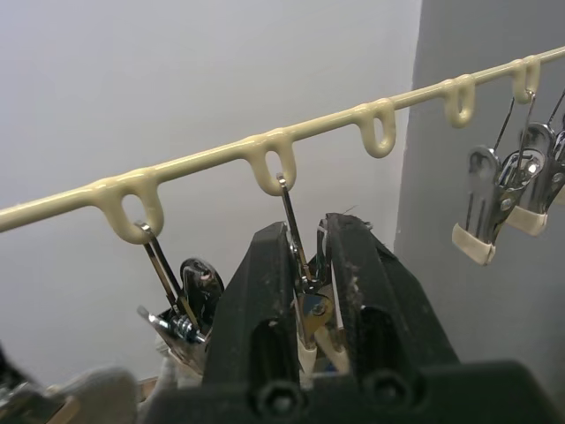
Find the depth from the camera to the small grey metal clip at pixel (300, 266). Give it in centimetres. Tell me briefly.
Its depth is about 10 cm.

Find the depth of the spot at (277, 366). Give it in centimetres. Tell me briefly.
Its depth is about 7 cm.

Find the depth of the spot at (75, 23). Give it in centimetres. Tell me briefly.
Its depth is about 58 cm.

